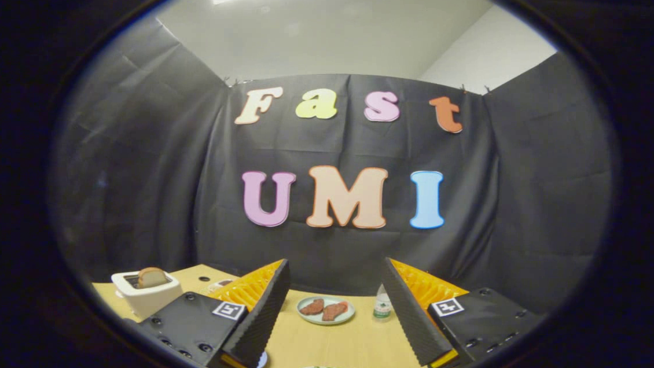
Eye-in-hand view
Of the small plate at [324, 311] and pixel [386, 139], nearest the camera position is the small plate at [324, 311].
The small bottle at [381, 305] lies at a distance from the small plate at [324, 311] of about 0.201 m.
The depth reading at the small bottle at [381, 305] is 0.442 m.
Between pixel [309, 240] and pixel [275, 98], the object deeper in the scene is pixel [275, 98].
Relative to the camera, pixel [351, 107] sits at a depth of 0.951 m.
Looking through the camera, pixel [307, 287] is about 0.810 m away.
